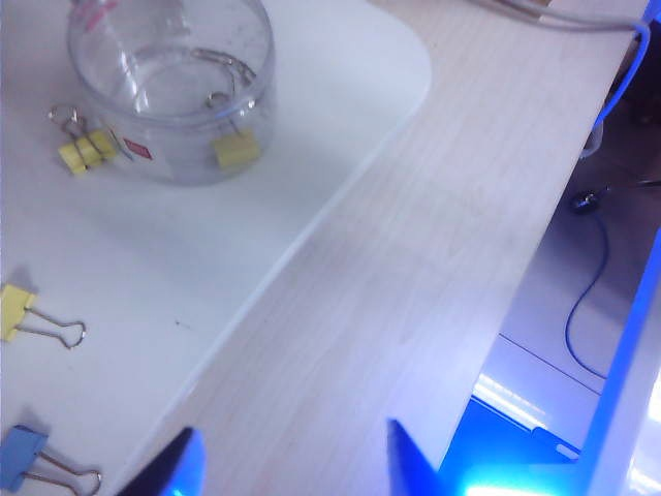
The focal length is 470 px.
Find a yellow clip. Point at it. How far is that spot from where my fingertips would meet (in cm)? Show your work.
Where the fingertips would meet: at (293, 437), depth: about 9.5 cm
Yellow clip: at (238, 149), depth: about 26.1 cm
Forward = object depth - fingertip depth = 26.1 - 9.5 = 16.6 cm
Right of the fingertips: about -4.7 cm
Down from the fingertips: about -9.4 cm
Distance = sqrt(forward^2 + right^2 + down^2) = sqrt(16.6^2 + (-4.7)^2 + (-9.4)^2) = 19.6 cm
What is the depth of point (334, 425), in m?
0.30
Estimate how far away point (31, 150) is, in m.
0.27
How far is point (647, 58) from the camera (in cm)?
126.3
